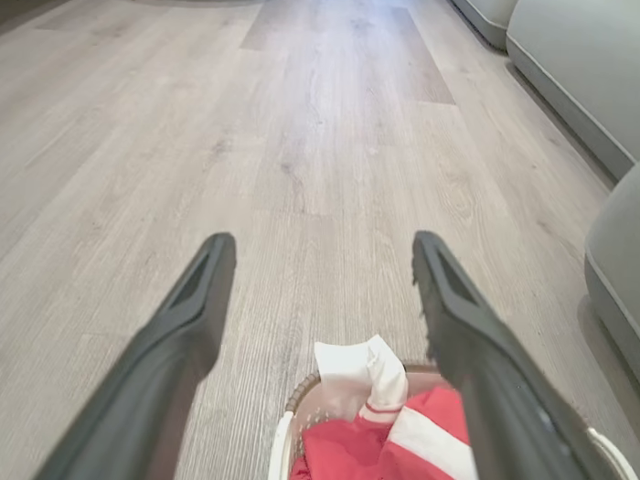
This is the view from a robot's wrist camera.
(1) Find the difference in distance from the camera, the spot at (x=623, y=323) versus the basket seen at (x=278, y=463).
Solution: Roughly 22.2 cm.
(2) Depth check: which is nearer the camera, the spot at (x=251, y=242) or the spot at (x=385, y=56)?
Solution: The spot at (x=251, y=242).
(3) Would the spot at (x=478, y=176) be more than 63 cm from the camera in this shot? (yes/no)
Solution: Yes.
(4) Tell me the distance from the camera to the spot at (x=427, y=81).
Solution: Roughly 146.2 cm.
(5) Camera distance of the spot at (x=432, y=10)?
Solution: Roughly 222.1 cm.
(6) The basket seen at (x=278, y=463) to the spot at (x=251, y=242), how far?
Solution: Roughly 47.2 cm.
